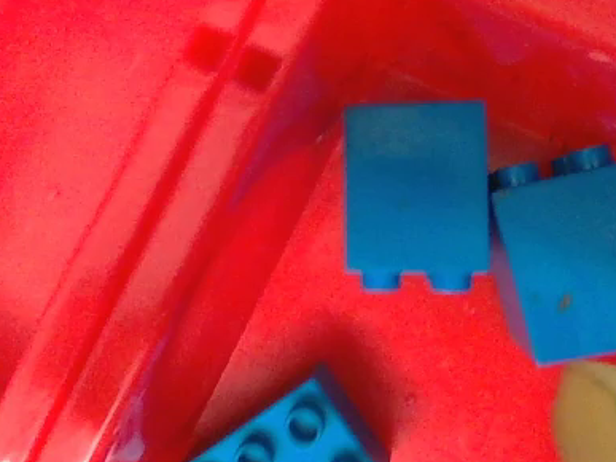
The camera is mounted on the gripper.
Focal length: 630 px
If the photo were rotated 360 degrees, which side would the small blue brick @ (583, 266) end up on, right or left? right
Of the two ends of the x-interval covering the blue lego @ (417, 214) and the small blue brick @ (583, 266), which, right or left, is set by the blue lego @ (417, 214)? left
